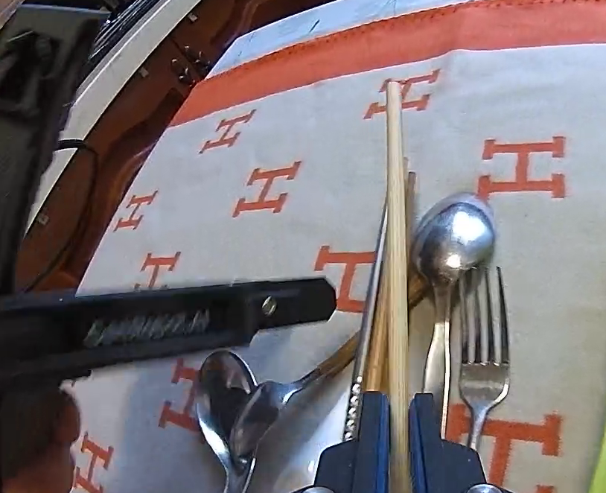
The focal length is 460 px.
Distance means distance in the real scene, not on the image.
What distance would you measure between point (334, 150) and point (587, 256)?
18.4cm

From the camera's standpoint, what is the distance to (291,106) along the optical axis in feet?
1.239

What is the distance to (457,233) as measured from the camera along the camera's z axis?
0.205m

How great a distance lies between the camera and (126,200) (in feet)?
1.512

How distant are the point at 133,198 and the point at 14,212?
360mm

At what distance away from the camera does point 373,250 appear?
24.0 cm

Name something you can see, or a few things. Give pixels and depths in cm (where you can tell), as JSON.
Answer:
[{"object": "large steel spoon", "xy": [456, 234], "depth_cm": 20.5}, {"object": "pale chopstick", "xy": [394, 249]}, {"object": "fork", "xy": [484, 360], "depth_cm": 17.1}]

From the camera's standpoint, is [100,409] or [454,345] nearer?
[454,345]

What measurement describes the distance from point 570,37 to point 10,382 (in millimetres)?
356

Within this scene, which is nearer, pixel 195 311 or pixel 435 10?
pixel 195 311

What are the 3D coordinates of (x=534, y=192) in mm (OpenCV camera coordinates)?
(114, -29, 206)

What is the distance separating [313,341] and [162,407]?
113mm

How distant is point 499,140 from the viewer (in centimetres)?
23.7

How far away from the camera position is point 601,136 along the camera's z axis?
20.2 centimetres

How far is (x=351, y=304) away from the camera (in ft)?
0.747

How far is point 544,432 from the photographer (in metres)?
0.143

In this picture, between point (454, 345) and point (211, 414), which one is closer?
point (454, 345)

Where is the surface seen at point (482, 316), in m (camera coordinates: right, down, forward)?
(0.076, 0.029, 0.181)
